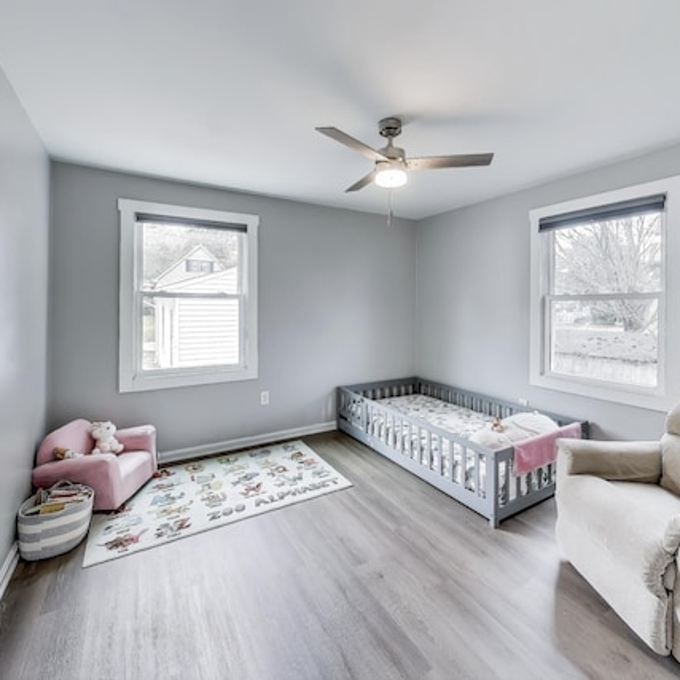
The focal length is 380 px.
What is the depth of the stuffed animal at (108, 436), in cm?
285.5
